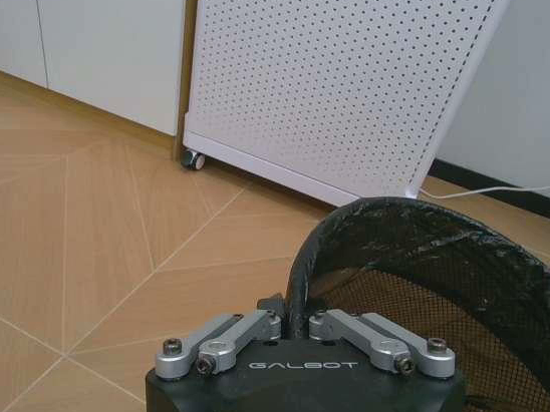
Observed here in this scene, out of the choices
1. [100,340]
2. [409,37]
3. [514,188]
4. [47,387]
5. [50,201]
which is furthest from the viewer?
[514,188]

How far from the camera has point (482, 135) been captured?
114.8 centimetres

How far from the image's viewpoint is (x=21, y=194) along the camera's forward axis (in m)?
0.782

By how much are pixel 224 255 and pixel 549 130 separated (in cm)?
94.9

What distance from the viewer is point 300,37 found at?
0.749 metres

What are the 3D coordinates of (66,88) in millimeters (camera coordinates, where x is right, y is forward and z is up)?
(-536, 1012, 302)

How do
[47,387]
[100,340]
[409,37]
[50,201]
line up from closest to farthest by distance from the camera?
[47,387] < [100,340] < [409,37] < [50,201]

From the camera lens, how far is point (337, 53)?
73.6cm

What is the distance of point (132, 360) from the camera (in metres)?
0.539

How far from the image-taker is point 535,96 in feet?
3.466

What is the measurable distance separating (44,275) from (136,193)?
0.925 feet

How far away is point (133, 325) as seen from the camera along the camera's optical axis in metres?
0.587

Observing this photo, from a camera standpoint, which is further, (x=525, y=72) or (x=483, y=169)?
(x=483, y=169)

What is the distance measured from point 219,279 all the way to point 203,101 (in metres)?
0.418

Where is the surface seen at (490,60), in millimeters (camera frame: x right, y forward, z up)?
(572, 1060, 387)

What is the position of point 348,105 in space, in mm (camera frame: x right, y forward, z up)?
(142, 772, 194)

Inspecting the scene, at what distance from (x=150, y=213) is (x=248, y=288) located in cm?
27.8

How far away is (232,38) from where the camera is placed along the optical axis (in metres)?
0.802

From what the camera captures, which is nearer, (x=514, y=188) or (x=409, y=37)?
(x=409, y=37)

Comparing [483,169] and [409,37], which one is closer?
[409,37]

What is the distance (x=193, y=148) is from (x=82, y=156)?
0.263 m

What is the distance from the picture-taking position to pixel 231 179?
0.994m

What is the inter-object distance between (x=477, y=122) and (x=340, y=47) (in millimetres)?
616
